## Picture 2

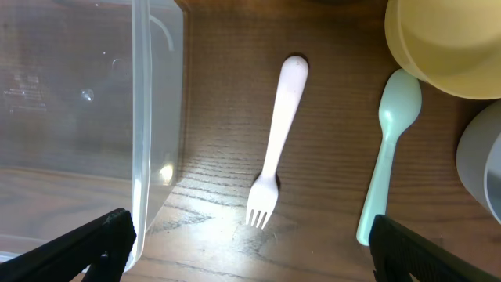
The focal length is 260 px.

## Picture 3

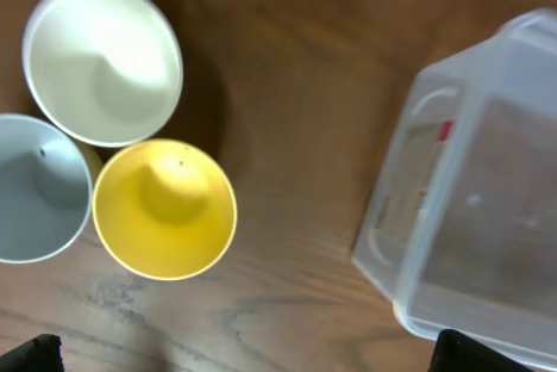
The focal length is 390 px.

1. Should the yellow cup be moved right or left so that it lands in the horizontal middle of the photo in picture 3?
Right.
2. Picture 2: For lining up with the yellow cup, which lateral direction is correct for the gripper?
Right.
